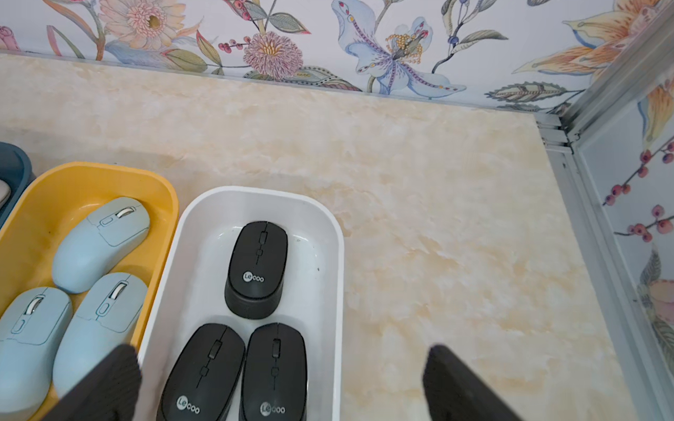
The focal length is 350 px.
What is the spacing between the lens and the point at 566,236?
477mm

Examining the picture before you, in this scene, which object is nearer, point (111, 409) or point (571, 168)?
point (111, 409)

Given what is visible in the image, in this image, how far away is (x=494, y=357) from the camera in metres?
0.397

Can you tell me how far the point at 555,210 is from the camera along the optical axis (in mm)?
494

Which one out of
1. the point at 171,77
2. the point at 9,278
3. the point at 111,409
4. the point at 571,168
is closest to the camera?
the point at 111,409

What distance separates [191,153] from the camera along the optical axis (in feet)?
1.459

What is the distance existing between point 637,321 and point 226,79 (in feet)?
1.916

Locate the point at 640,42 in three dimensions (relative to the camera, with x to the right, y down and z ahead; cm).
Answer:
(36.9, -19.8, 48.3)

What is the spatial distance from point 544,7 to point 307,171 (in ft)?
1.126

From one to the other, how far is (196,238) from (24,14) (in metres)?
0.445

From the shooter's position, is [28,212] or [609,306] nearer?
[28,212]

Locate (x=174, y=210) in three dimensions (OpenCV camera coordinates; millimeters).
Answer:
(-165, 0, 336)

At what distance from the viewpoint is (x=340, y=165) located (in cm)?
47.3

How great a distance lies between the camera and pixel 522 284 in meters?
0.439

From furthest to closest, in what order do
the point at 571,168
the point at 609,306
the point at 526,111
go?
the point at 526,111 > the point at 571,168 > the point at 609,306

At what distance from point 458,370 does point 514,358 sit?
0.356 metres

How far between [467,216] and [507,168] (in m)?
0.101

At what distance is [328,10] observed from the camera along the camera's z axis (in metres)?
0.448

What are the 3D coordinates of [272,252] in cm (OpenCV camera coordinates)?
(-7.1, 4.0, 37.6)

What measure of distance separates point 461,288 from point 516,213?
0.422 feet

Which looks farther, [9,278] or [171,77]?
[171,77]

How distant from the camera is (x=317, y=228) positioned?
0.386 metres

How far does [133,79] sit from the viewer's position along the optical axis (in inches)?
19.07
